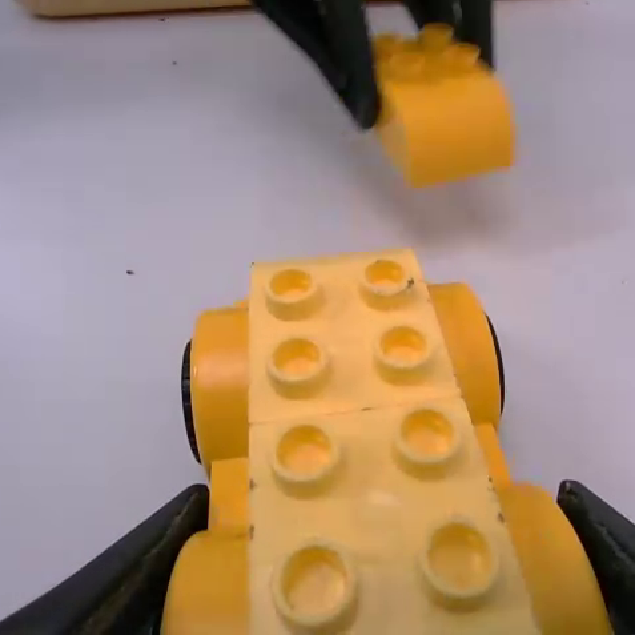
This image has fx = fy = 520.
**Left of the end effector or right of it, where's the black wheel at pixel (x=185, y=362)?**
Left!

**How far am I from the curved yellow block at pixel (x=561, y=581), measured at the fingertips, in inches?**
My estimate: 1.4 in.

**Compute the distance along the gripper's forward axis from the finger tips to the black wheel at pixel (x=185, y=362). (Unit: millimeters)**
Approx. 16 mm.

